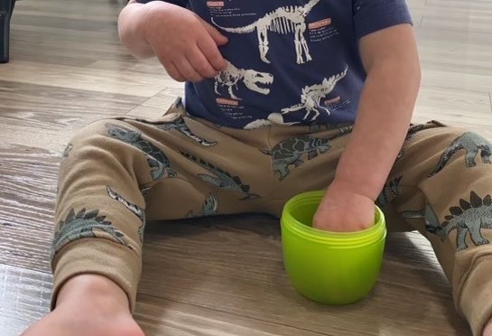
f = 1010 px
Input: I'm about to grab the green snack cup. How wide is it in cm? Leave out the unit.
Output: 9.8
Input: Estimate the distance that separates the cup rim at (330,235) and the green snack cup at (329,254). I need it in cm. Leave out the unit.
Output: 1.6
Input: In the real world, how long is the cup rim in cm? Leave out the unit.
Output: 9.0
